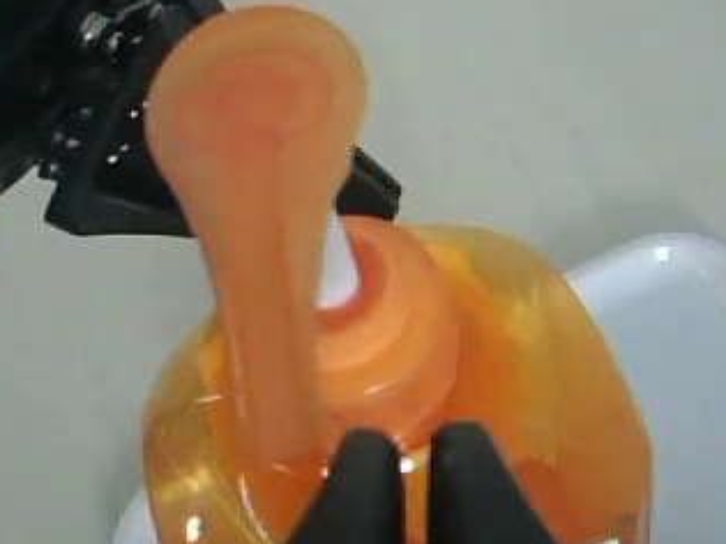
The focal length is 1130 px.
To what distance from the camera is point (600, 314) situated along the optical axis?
437mm

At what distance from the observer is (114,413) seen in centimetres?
45.2

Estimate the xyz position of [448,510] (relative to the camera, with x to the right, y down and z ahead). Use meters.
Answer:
(0.007, 0.020, 0.098)

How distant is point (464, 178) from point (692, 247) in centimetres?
10.1

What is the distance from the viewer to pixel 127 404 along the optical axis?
0.453 metres

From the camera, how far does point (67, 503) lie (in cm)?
43.4

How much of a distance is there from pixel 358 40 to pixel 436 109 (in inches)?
2.46

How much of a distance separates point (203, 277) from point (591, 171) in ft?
0.557

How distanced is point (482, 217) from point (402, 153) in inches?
2.08

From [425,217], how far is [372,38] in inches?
4.55

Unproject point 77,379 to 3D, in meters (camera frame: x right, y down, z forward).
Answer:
(-0.114, 0.042, 0.464)

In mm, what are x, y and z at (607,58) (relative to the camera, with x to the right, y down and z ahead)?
(112, -98, 512)

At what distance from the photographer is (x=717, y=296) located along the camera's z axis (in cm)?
43.3

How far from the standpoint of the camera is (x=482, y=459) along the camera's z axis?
106 mm

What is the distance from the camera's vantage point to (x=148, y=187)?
0.281m

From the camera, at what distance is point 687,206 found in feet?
1.506

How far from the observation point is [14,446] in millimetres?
452
